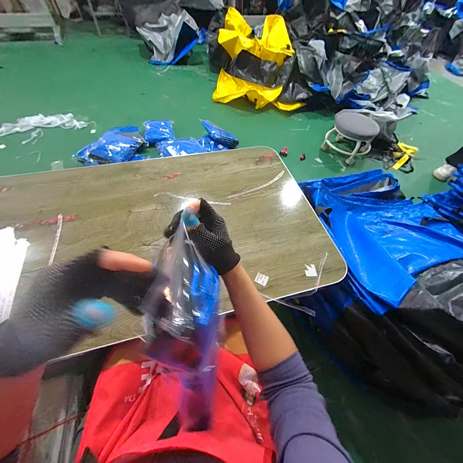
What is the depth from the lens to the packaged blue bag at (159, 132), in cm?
153.1
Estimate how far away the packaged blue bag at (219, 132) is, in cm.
145.9
